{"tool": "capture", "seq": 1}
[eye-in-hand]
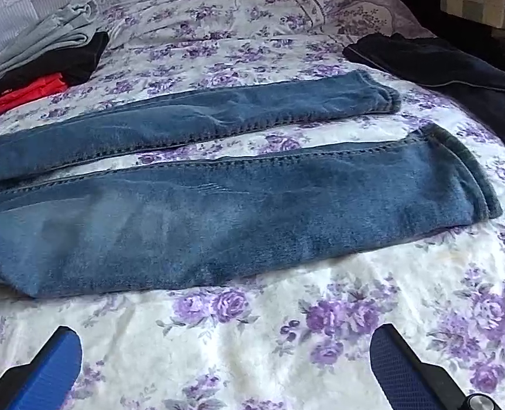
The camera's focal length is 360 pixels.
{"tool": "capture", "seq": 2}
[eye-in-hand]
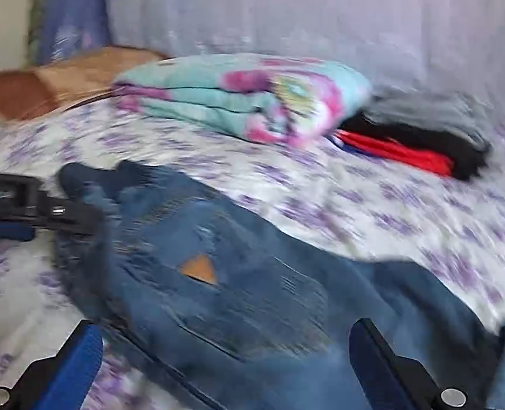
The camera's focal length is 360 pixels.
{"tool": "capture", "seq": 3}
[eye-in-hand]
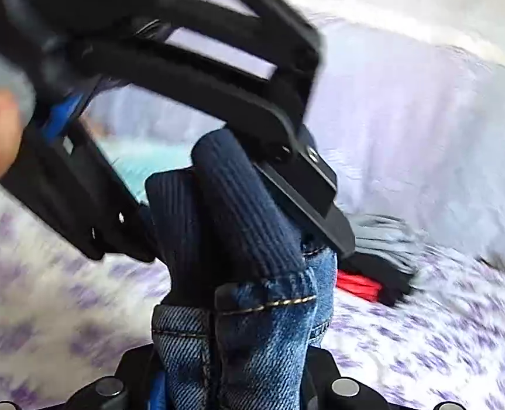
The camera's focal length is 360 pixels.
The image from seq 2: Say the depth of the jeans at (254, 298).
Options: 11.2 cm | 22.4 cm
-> 22.4 cm
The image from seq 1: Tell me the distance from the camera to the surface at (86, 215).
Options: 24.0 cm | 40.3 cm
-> 24.0 cm
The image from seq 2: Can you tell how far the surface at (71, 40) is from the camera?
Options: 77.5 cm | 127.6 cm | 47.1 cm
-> 127.6 cm
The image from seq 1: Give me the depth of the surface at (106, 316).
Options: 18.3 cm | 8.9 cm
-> 18.3 cm
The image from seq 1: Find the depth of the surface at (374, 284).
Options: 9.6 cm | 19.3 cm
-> 19.3 cm
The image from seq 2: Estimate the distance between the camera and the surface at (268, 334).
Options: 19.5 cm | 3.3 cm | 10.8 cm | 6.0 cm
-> 19.5 cm
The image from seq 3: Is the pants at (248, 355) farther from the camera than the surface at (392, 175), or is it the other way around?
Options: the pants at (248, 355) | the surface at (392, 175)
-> the surface at (392, 175)
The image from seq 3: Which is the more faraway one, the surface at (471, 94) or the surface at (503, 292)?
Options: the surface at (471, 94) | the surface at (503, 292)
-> the surface at (471, 94)
